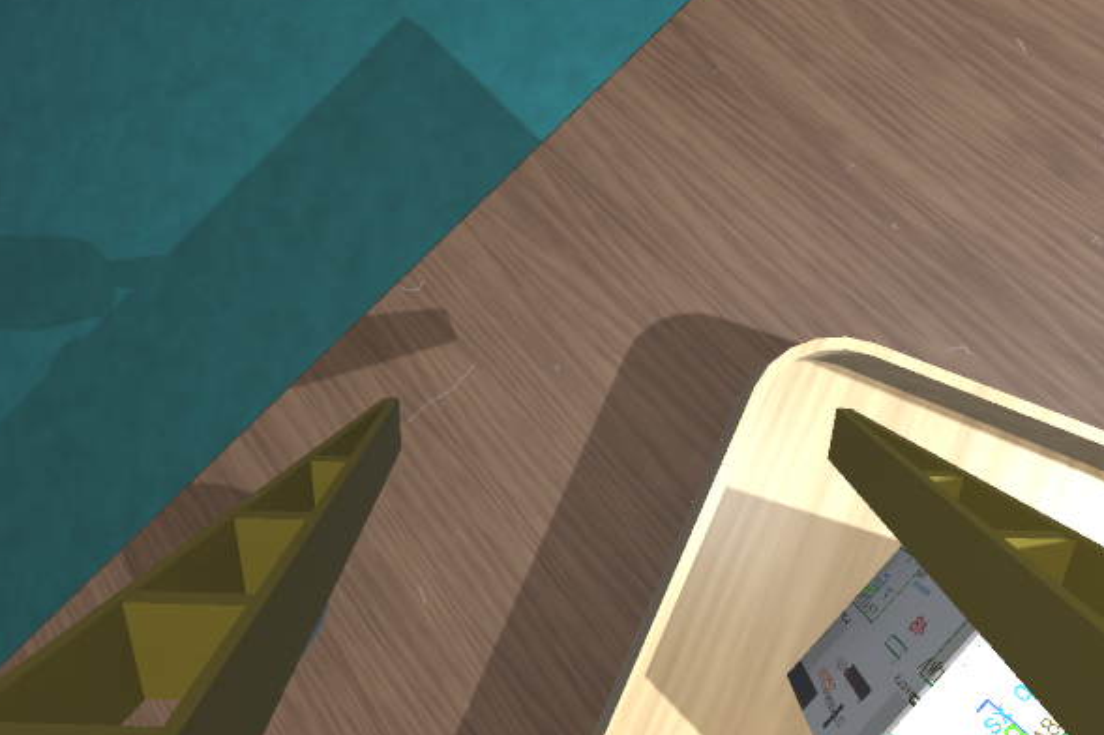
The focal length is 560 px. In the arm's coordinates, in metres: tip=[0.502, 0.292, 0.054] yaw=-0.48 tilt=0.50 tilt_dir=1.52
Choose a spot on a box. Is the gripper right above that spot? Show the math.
Box: pixel (919, 687)
Where the gripper would land: (644, 421)
Offset right in the picture ~ 0.076 m
Offset up in the picture ~ -0.069 m
Picture right, in the arm's axes = (cos(yaw), sin(yaw)) = (cos(-0.48), sin(-0.48)) = (0.887, -0.462)
Picture up, in the arm's axes = (-sin(yaw), cos(yaw)) = (0.462, 0.887)
Move = offset right * picture right + offset up * picture up = 0.076 * (0.887, -0.462) + (-0.069) * (0.462, 0.887) = (0.036, -0.096) m
New position = tip + move = (0.502, 0.292) + (0.036, -0.096) = (0.538, 0.196) m
Distance to move = sqrt(0.036**2 + (-0.096)**2) = 0.103 m
Lined up (within 0.02 m)? 0.103 >= 0.02, so no
